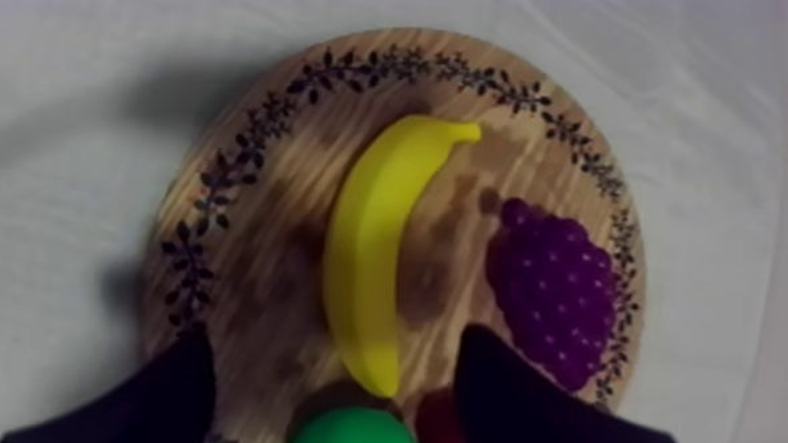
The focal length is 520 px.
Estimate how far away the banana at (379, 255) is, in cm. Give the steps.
Real size ≈ 12.4 cm
Edge pixels: (344, 363), (425, 115)
Size in the image = √((425 − 344)² + (363 − 115)²) = 261 px
Depth = focal length × real size ÷ size in the image = 520 × 12.4 ÷ 261 = 24.7 cm
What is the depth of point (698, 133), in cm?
33.2
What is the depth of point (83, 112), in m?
0.214
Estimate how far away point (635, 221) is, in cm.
30.3
